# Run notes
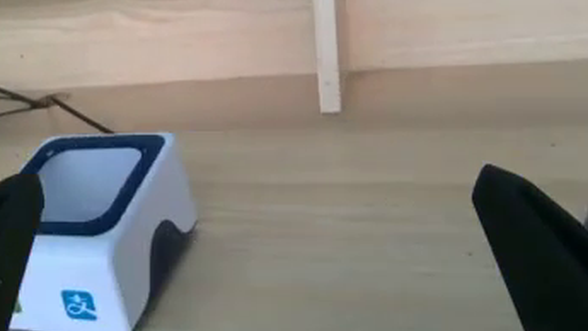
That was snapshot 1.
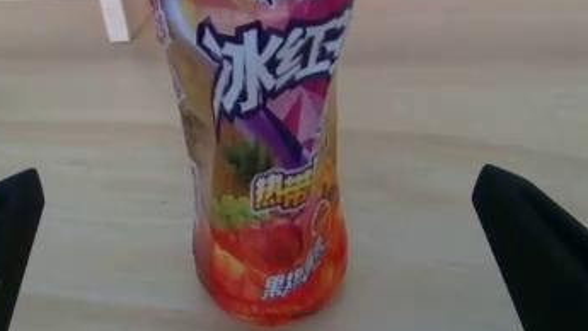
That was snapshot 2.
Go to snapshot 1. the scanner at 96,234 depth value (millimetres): 238
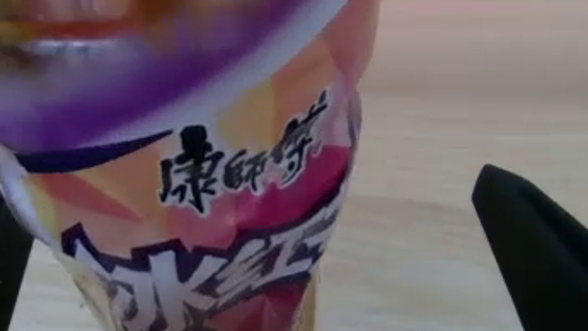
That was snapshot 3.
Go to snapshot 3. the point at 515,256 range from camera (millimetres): 111
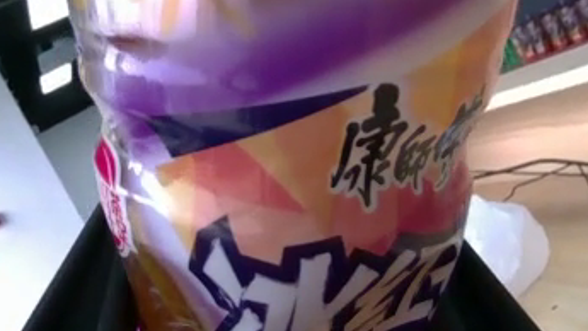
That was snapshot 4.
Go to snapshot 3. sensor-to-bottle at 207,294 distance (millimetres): 76
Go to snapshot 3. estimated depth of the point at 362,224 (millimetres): 231
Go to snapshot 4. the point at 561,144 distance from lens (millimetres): 862
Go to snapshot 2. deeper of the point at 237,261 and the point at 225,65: point at 237,261
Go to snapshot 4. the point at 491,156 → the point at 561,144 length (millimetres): 159
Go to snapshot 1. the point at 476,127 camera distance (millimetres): 409
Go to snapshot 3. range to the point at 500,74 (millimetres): 309
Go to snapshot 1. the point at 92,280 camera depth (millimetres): 235
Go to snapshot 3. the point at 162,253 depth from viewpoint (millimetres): 68
